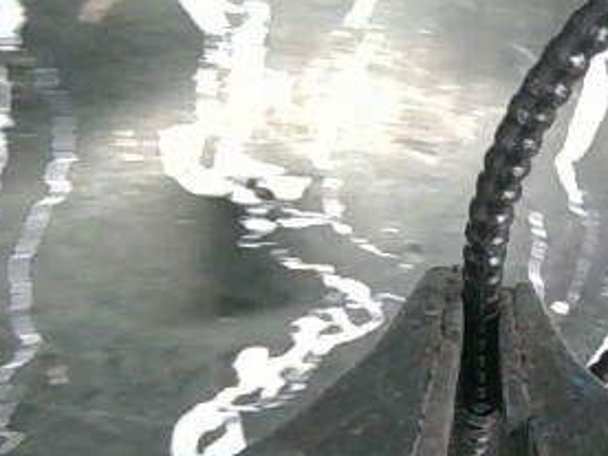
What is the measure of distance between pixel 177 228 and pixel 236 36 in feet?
0.140

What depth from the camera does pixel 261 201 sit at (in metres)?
0.214

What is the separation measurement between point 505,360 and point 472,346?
23 millimetres

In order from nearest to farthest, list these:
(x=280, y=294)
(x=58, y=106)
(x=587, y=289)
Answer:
(x=58, y=106) < (x=280, y=294) < (x=587, y=289)

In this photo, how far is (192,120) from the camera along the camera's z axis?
0.660 feet

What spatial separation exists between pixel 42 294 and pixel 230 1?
0.070 meters

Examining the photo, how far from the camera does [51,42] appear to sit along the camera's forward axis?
0.187 m

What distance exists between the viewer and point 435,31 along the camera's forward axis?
0.211 meters

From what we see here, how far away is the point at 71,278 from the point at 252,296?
1.53 inches

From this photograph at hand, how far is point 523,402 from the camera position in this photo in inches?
3.60

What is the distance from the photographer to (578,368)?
0.327 feet

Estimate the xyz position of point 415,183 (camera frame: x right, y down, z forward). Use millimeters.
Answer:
(27, -10, 225)

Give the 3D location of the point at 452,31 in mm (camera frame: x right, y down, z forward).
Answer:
(34, -44, 213)

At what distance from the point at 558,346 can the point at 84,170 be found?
0.118 meters

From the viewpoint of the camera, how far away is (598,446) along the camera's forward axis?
0.079 m

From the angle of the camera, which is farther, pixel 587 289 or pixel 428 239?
pixel 587 289

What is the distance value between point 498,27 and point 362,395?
141 millimetres

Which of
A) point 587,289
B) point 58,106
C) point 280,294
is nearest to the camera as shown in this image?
point 58,106

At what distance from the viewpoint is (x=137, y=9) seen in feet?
0.620

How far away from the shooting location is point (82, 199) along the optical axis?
201mm

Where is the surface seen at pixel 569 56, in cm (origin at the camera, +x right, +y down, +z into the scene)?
(3.3, -2.2, 11.5)

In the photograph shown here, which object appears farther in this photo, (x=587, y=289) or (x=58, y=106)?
(x=587, y=289)
